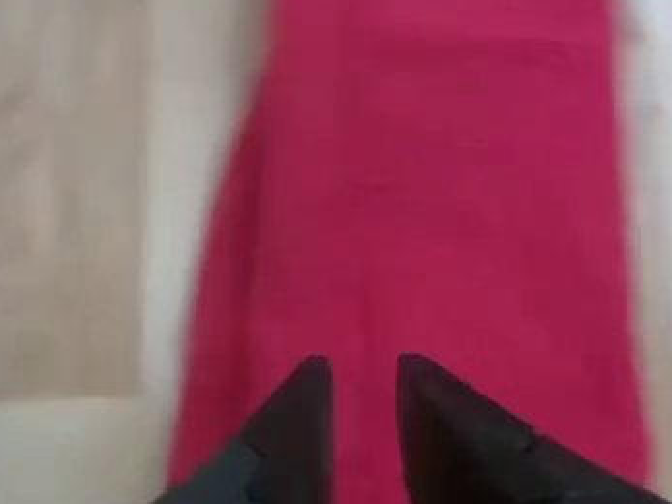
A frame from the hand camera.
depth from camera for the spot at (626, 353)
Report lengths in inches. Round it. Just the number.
7
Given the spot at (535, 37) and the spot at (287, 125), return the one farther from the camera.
spot at (535, 37)
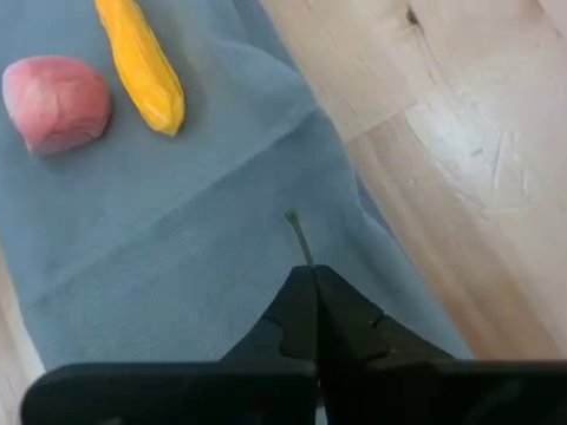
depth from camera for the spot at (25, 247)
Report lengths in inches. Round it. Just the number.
5
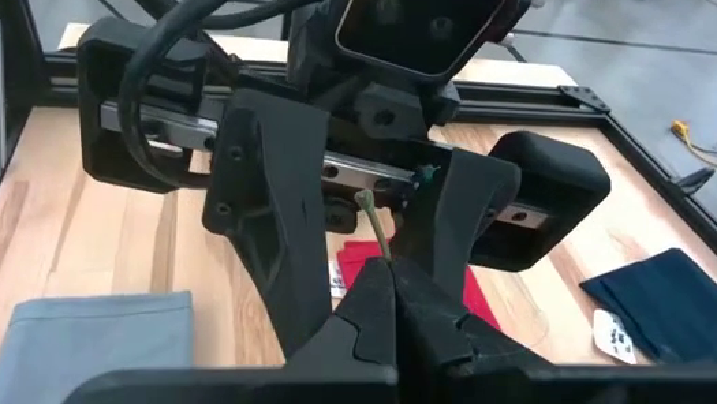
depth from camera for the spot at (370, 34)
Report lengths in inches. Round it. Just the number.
6
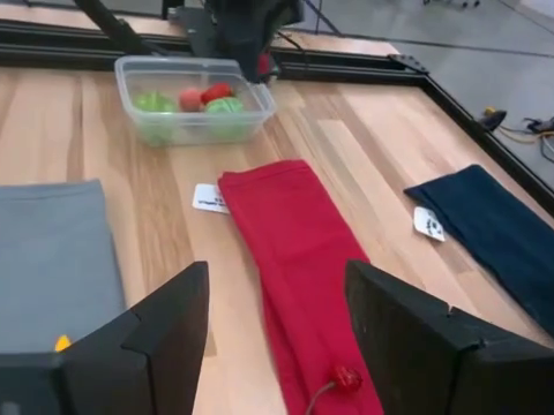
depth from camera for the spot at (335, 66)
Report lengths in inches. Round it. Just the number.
26
